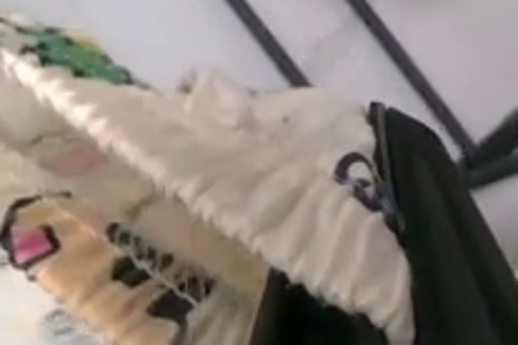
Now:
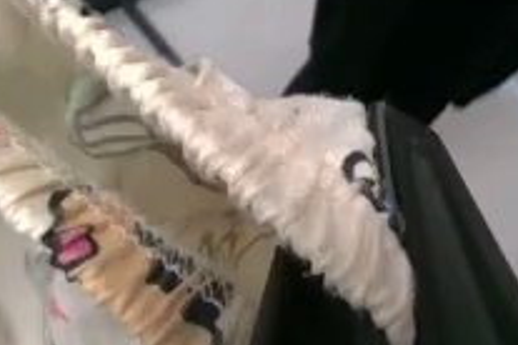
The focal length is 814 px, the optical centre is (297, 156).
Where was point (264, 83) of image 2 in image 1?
out of view
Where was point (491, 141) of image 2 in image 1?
out of view
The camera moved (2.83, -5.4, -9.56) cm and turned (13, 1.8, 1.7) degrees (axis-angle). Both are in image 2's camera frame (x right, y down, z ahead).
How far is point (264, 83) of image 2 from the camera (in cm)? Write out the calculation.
Match in image 1: out of view, so can't triangulate
Estimated depth ~ 127.3 cm
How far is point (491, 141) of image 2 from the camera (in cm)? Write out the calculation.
Match in image 1: out of view, so can't triangulate
Estimated depth ~ 139.6 cm
